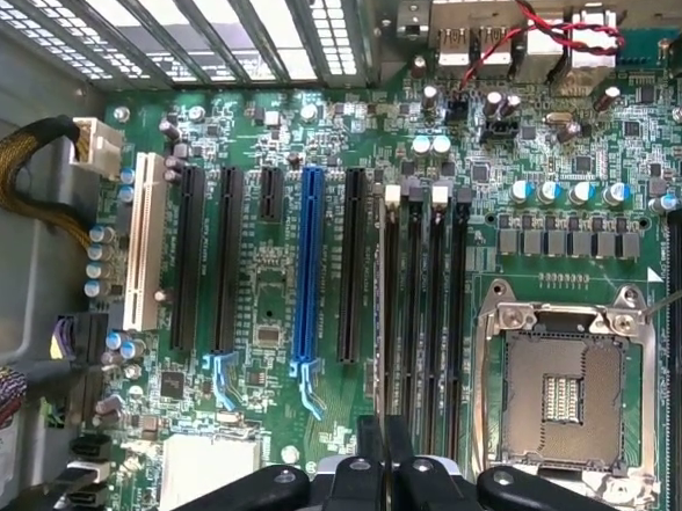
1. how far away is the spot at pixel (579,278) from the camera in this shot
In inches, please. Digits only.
8.0
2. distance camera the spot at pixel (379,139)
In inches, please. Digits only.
8.7
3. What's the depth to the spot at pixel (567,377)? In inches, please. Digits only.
7.9
